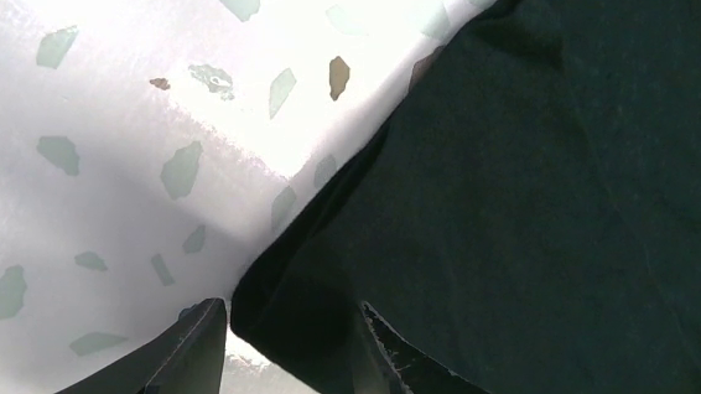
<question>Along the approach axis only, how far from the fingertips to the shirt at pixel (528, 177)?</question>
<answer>0.057m</answer>
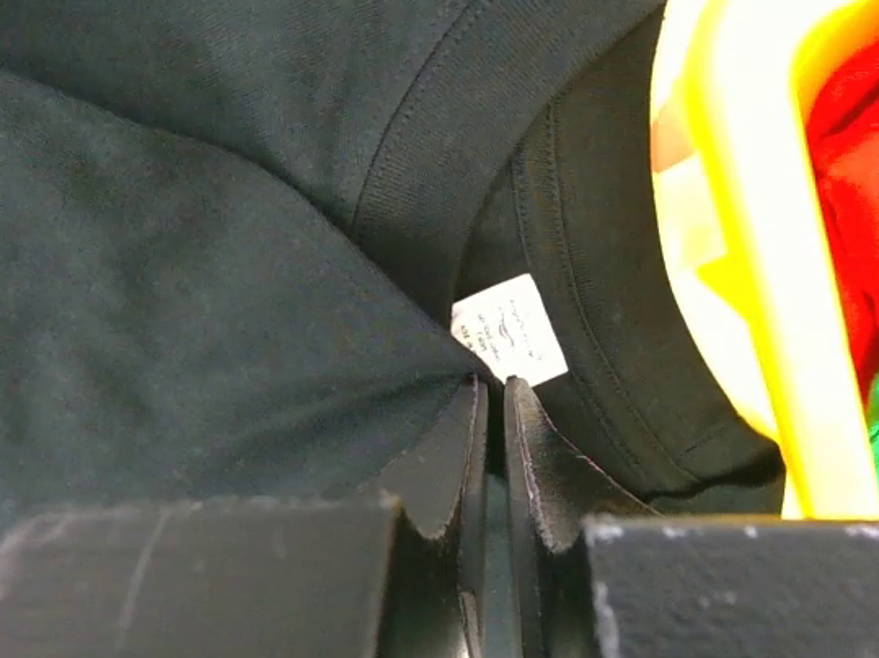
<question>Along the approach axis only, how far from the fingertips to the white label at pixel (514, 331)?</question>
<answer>0.015m</answer>
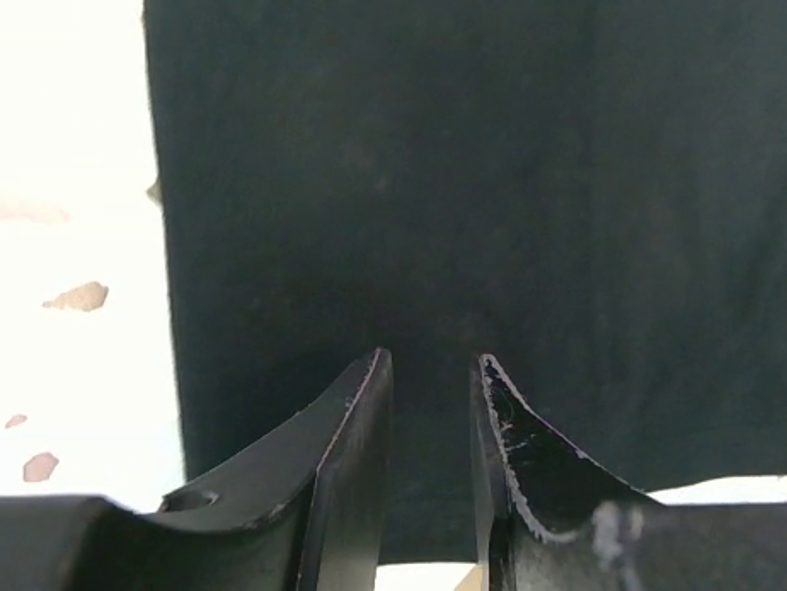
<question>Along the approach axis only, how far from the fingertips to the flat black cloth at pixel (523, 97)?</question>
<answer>0.069m</answer>
